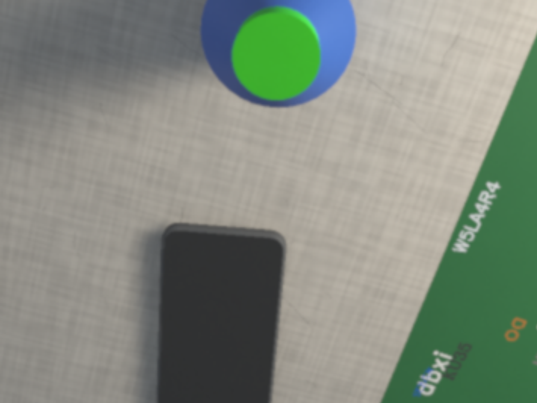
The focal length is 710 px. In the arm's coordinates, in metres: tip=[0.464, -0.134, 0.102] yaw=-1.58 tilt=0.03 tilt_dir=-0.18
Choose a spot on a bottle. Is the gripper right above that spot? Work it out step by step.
Bottle: pixel (277, 31)
Where the gripper would land: (290, 66)
Error right in the picture ~ -0.004 m
Error up in the picture ~ 0.012 m
Picture right, in the arm's axes = (cos(yaw), sin(yaw)) = (cos(-1.58), sin(-1.58)) = (-0.009, -1.000)
Picture up, in the arm's axes = (-sin(yaw), cos(yaw)) = (1.000, -0.009)
Move = error right * picture right + error up * picture up = -0.004 * (-0.009, -1.000) + 0.012 * (1.000, -0.009) = (0.012, 0.004) m
Goal = tip + move = (0.464, -0.134) + (0.012, 0.004) = (0.476, -0.130) m
Distance to move = sqrt(0.012**2 + 0.004**2) = 0.013 m
Lined up (within 0.02 m)? 0.013 < 0.02, so yes
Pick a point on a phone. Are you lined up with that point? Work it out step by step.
Phone: pixel (218, 329)
Where the gripper would land: (290, 66)
Error right in the picture ~ -0.043 m
Error up in the picture ~ -0.193 m
Picture right, in the arm's axes = (cos(yaw), sin(yaw)) = (cos(-1.58), sin(-1.58)) = (-0.009, -1.000)
Picture up, in the arm's axes = (-sin(yaw), cos(yaw)) = (1.000, -0.009)
Move = error right * picture right + error up * picture up = -0.043 * (-0.009, -1.000) + (-0.193) * (1.000, -0.009) = (-0.193, 0.045) m
Goal = tip + move = (0.464, -0.134) + (-0.193, 0.045) = (0.271, -0.089) m
Distance to move = sqrt((-0.193)**2 + 0.045**2) = 0.198 m
Lined up (within 0.02 m)? 0.198 >= 0.02, so no
